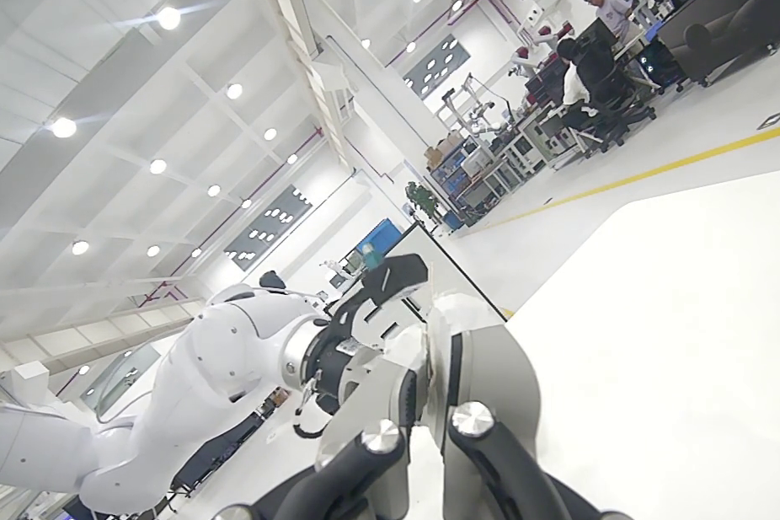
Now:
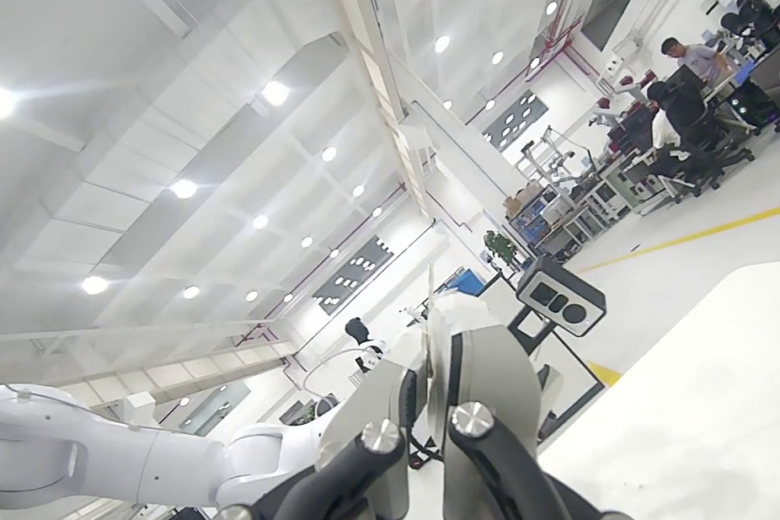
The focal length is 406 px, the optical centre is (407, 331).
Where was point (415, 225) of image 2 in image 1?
[334, 174]
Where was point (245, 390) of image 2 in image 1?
[154, 354]
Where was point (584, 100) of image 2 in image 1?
[504, 49]
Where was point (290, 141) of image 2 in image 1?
[187, 74]
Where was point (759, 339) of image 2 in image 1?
[640, 271]
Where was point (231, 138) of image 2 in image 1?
[118, 68]
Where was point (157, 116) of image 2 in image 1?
[26, 40]
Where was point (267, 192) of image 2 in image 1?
[166, 133]
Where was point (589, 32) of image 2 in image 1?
out of view
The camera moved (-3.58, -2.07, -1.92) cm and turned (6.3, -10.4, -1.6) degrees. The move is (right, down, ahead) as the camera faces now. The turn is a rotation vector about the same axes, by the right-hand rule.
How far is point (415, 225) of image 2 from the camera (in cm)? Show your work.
In image 1: (334, 174)
Lens distortion: small
Corrected for the turn = (334, 174) rotated by (-6.3, 10.4, 1.6) degrees = (413, 225)
Disparity in x = 413 - 415 = -2 px, too small to triangulate
Estimated depth: about 607.3 cm
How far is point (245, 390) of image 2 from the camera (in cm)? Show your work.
In image 1: (154, 354)
Lens distortion: small
Corrected for the turn = (154, 354) rotated by (-6.3, 10.4, 1.6) degrees = (244, 390)
Disparity in x = 244 - 245 = -1 px, too small to triangulate
Estimated depth: about 597.9 cm
